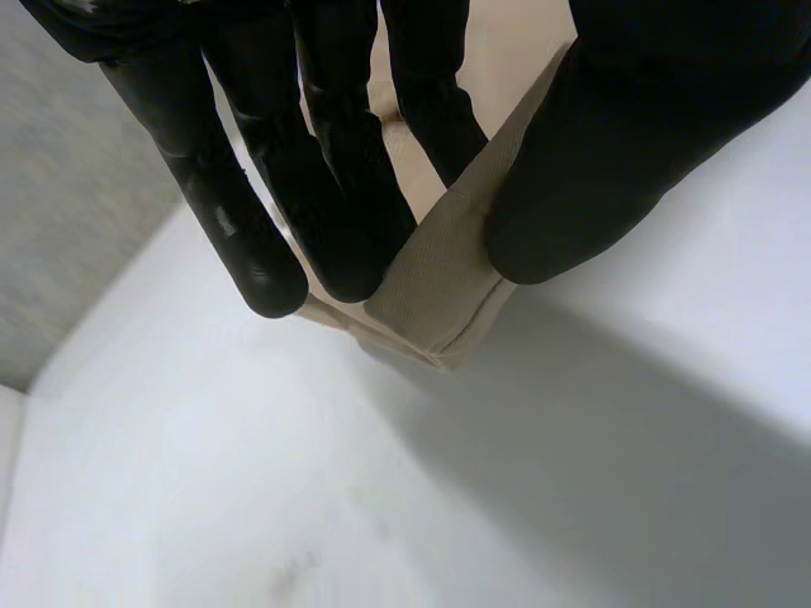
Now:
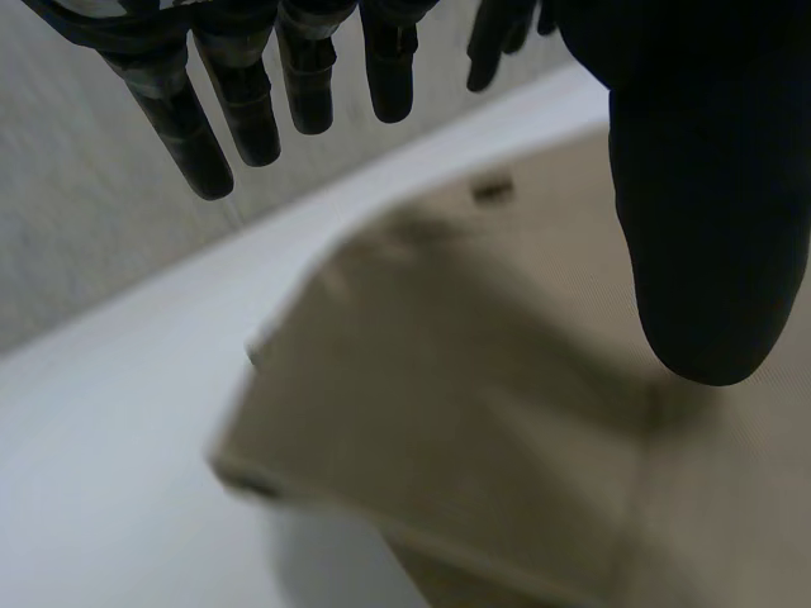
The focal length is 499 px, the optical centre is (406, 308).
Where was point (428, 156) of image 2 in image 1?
out of view
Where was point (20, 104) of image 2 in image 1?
out of view
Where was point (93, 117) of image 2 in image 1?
out of view
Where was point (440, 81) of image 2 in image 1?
out of view
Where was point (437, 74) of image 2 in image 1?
out of view
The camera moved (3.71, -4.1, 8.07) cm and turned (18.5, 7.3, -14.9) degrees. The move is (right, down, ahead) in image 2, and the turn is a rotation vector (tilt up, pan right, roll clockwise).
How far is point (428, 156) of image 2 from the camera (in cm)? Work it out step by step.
Same point in image 1: out of view, so can't triangulate
Estimated depth ~ 69.2 cm
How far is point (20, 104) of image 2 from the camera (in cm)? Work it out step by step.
Same point in image 1: out of view, so can't triangulate
Estimated depth ~ 50.1 cm
